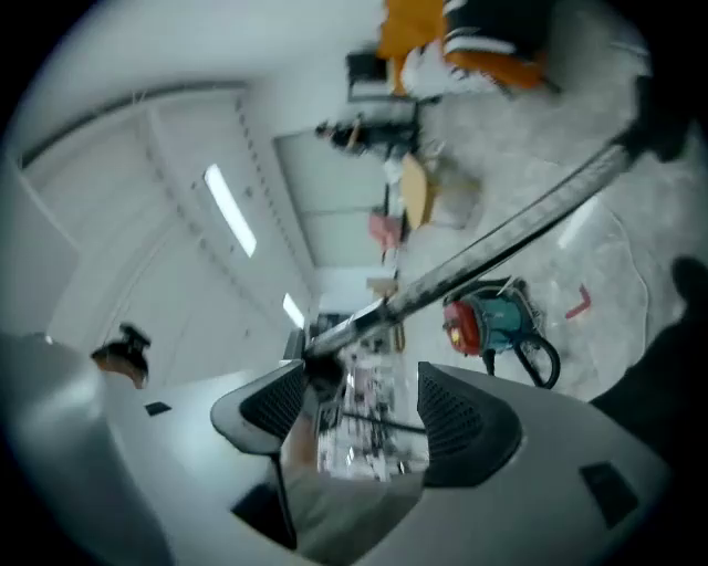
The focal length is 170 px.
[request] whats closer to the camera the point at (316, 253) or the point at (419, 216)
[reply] point at (419, 216)
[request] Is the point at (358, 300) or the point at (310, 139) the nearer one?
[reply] point at (310, 139)
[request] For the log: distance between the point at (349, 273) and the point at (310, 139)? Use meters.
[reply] 3.60
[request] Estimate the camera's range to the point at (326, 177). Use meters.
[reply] 3.03
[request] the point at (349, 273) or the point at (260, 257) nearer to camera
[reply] point at (260, 257)
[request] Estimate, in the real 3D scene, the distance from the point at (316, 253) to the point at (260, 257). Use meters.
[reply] 1.95
